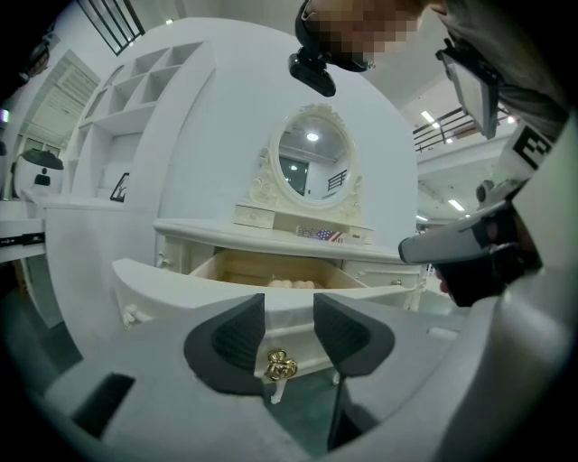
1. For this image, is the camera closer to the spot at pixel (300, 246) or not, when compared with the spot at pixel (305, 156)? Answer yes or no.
Yes.
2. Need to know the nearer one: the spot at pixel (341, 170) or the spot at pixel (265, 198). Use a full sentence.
In the comparison between the spot at pixel (341, 170) and the spot at pixel (265, 198), the closer to the camera is the spot at pixel (265, 198).
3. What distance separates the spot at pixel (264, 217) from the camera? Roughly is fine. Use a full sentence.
The camera sees the spot at pixel (264, 217) at a depth of 565 millimetres.
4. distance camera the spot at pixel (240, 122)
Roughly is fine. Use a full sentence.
The spot at pixel (240, 122) appears at a camera distance of 646 millimetres.
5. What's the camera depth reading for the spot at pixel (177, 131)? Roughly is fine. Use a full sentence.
The scene depth at the spot at pixel (177, 131) is 549 millimetres.
